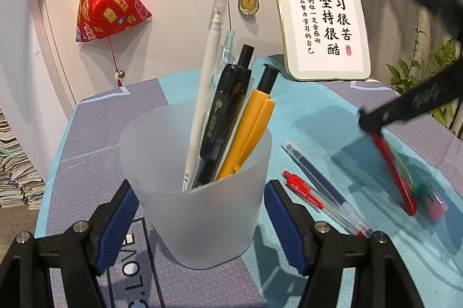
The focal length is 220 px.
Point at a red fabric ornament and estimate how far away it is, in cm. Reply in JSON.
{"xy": [109, 6], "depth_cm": 36.9}
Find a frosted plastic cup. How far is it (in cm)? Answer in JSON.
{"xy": [206, 226], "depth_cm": 8.9}
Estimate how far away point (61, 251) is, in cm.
5.4
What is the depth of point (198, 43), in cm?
60.9
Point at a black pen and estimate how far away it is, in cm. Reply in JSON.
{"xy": [230, 94], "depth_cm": 8.9}
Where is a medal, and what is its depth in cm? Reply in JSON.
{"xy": [249, 5], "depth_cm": 56.3}
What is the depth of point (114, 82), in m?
0.601
